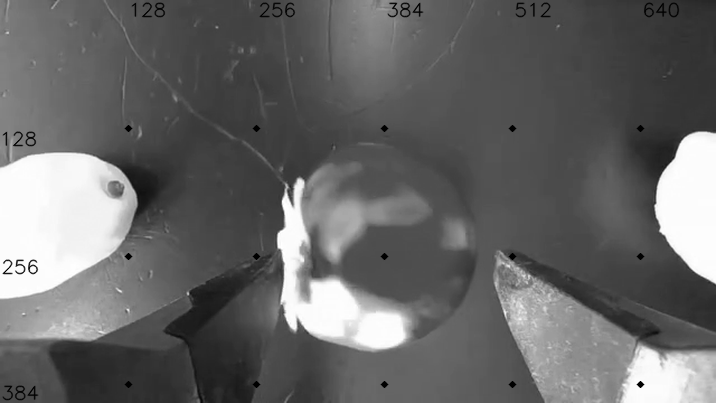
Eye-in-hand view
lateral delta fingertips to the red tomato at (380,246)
left: 4 millimeters
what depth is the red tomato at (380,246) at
106 millimeters
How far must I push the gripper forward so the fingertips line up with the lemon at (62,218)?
21 millimeters
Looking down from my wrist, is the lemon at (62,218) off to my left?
yes
